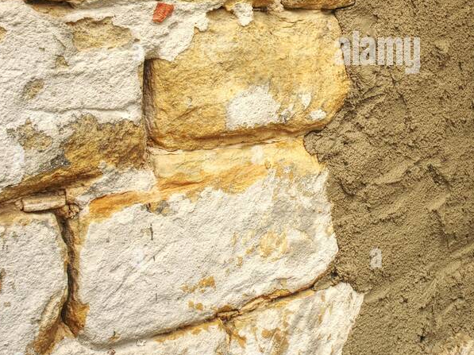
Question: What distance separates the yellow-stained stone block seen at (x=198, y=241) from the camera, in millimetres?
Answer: 1345 mm

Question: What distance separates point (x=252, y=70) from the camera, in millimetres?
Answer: 1384 mm

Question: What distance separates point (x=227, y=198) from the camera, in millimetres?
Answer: 1371 mm

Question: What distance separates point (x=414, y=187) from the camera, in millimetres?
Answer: 1665 mm

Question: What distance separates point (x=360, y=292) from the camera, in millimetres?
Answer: 1585 mm

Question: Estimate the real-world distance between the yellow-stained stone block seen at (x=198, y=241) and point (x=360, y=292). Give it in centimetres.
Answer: 34.8 cm

